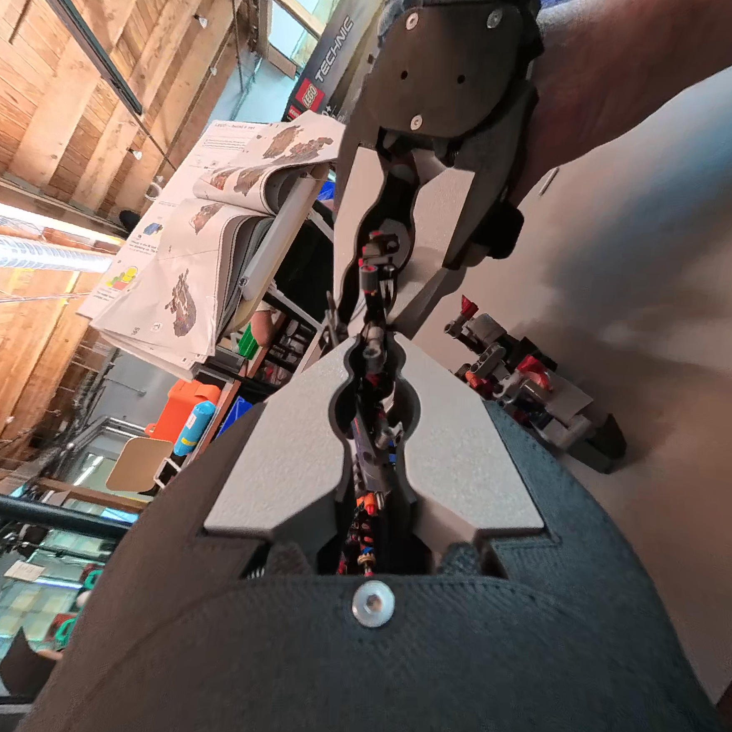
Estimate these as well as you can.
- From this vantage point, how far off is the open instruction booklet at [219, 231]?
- 431 millimetres
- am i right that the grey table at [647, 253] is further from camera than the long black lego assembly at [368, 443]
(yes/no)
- yes
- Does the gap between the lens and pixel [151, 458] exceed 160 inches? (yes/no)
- no
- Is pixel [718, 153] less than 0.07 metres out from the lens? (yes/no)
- no
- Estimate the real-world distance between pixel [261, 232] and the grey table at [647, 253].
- 435 millimetres
